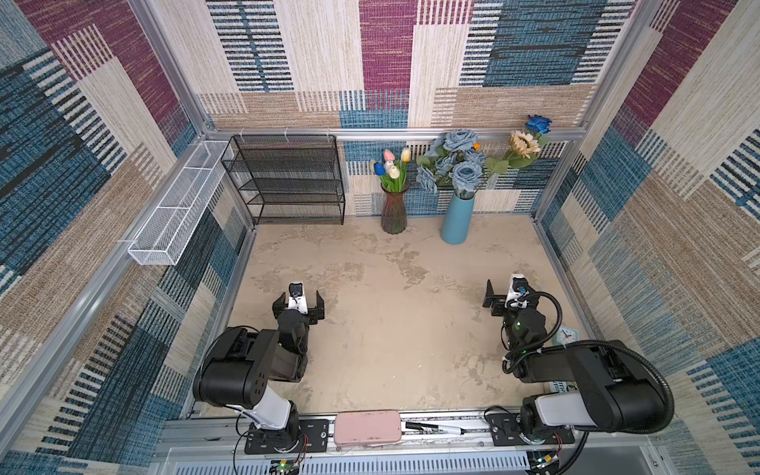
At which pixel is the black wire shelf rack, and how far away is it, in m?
(298, 178), 1.131 m
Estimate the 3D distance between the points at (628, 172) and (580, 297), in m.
0.436
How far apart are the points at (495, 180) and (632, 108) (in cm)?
44.6
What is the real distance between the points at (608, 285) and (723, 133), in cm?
46.4
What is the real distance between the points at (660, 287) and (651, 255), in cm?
8.0
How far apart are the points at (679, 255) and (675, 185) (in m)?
0.158
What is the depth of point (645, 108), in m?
0.761
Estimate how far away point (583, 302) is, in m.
1.024
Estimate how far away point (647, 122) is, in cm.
75.4
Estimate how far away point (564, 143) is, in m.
1.045
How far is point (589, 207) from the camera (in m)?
0.981
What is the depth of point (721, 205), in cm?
59.2
